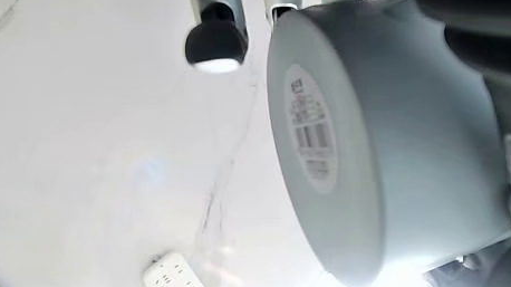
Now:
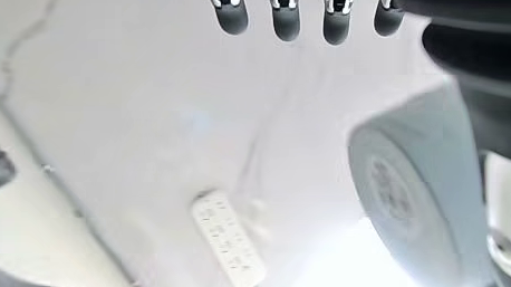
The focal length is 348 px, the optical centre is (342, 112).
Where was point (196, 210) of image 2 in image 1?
[150, 278]
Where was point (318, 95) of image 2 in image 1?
hidden
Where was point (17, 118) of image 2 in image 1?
out of view
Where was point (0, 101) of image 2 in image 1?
out of view
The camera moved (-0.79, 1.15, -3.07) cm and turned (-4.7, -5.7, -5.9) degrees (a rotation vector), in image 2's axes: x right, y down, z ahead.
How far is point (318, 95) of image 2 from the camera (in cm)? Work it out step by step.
In image 1: hidden, so can't triangulate
Depth by eye: about 79.6 cm
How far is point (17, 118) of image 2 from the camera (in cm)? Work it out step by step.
In image 1: out of view, so can't triangulate
Depth by eye: about 57.5 cm
